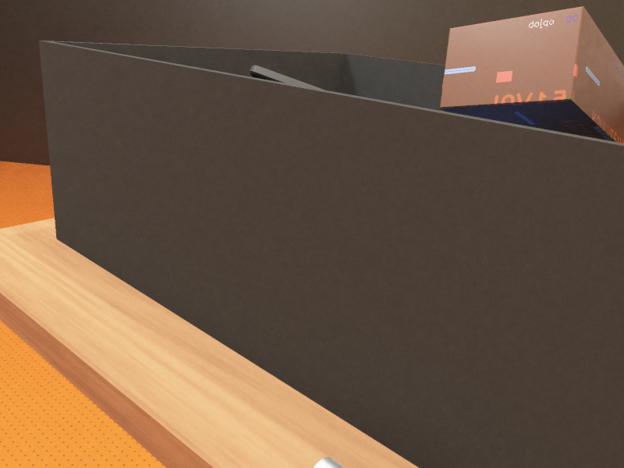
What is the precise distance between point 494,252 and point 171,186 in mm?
217

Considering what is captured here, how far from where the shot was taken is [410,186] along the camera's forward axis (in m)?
0.236

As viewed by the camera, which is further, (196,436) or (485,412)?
(196,436)

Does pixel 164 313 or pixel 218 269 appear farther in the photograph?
pixel 164 313

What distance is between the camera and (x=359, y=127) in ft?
0.811

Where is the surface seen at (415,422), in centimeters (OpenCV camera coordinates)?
(5.0, 9.1, 26.3)

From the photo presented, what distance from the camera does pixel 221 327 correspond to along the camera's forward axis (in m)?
0.352

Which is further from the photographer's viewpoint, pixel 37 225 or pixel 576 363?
pixel 37 225

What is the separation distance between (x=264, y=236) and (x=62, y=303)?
177 millimetres

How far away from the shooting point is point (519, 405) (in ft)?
0.737

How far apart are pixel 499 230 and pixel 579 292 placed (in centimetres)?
3.6

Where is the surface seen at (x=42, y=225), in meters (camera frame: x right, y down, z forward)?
(-0.258, -0.009, 0.520)

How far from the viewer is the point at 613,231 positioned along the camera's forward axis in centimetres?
18.7

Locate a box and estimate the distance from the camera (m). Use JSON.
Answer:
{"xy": [537, 74], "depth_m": 0.360}

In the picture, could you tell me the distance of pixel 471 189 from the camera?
0.715ft

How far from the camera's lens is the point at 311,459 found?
0.875 ft

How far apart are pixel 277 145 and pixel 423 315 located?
11.4cm

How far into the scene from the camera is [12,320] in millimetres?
393
